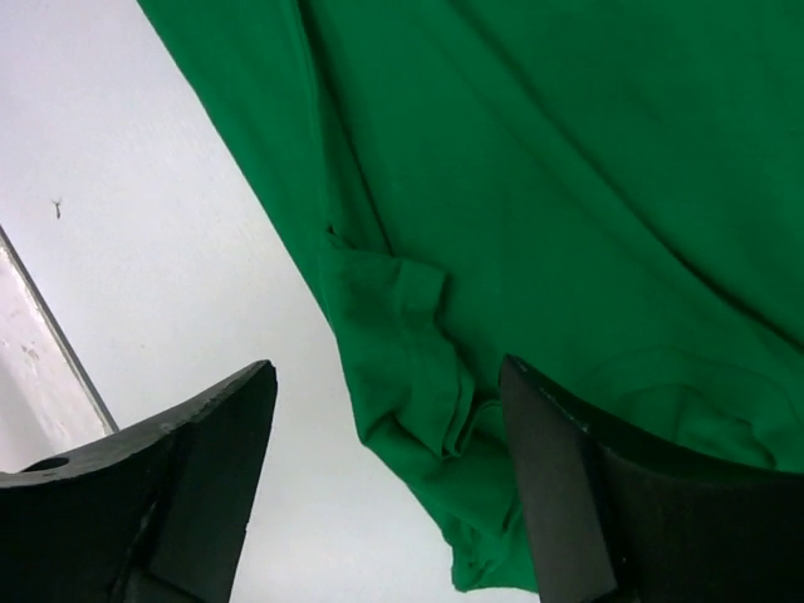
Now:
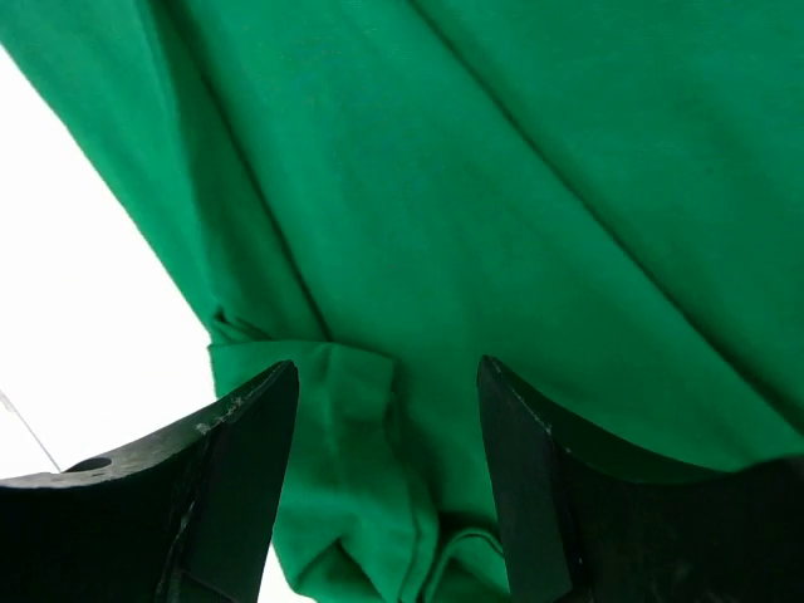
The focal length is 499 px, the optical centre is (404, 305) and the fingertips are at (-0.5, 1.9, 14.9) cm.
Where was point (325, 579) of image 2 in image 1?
[387, 436]
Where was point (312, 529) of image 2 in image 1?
[380, 390]
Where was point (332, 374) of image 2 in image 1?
[401, 279]
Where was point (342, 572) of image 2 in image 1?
[397, 433]
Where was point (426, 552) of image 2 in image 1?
[465, 405]
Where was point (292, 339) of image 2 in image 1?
[374, 248]
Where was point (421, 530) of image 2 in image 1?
[462, 389]
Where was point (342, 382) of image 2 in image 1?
[408, 285]
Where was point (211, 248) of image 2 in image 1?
[330, 181]
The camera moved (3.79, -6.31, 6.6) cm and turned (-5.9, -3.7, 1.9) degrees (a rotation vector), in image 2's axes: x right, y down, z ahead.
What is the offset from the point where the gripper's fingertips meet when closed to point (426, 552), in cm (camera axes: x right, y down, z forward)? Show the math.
Same point in image 1: (465, 405)
Lens distortion: small
Corrected for the turn = (465, 405) rotated by (5.9, 3.7, -1.9) degrees = (499, 351)
Shift in y = 351 − 552 = -201 px
Pixels from centre = 351 − 305 = 46 px
Depth = (focal length × move down − pixels from centre × move ahead) / shift = (499 × (-6.31) − 46 × 6.6) / (-201) = (-3148.69 − 303.6) / (-201) = -3452.29 / (-201) = 17.2 cm
Right of the camera = (x − centre x) × depth / focal length = (426 − 404) × 17.2 / 499 = 0.8 cm
Down from the camera = (y − centre y) × depth / focal length = (552 − 305) × 17.2 / 499 = 8.5 cm
From the fingertips = (right, down, depth) − fingertips = (0.8, 8.5, 17.2) − (-0.5, 1.9, 14.9) = (1.3, 6.6, 2.3) cm
Between the fingers? no
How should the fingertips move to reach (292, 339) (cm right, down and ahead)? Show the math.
Same point in image 1: (374, 248)
Lens distortion: small
Corrected for the turn = (374, 248) rotated by (5.9, 3.7, -1.9) degrees = (403, 196)
Shift in y = 196 − 339 = -143 px
Pixels from centre = 196 − 305 = -109 px
Depth = (focal length × move down − pixels from centre × move ahead) / shift = (499 × (-6.31) − (-109) × 6.6) / (-143) = (-3148.69 − (-719.4)) / (-143) = -2429.29 / (-143) = 17.0 cm
Right of the camera = (x − centre x) × depth / focal length = (292 − 404) × 17.0 / 499 = -3.8 cm
Down from the camera = (y − centre y) × depth / focal length = (339 − 305) × 17.0 / 499 = 1.2 cm
From the fingertips = (right, down, depth) − fingertips = (-3.8, 1.2, 17.0) − (-0.5, 1.9, 14.9) = (-3.3, -0.7, 2.1) cm
Between the fingers? no
